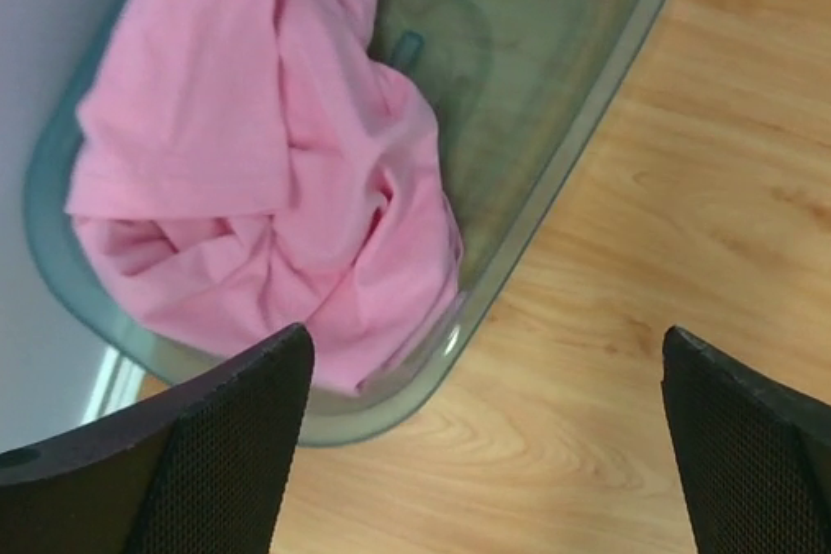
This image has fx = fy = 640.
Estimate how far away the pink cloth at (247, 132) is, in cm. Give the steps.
True span ≈ 17.9 cm
Edges: (76, 168), (419, 98)
Span in pixels = √((419 − 76)² + (168 − 98)²) = 350 px
Distance = focal length × true span ÷ span in pixels = 640 × 17.9 ÷ 350 = 32.7 cm
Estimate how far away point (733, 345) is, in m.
0.384
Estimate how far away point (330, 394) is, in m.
0.333
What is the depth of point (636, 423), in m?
0.385
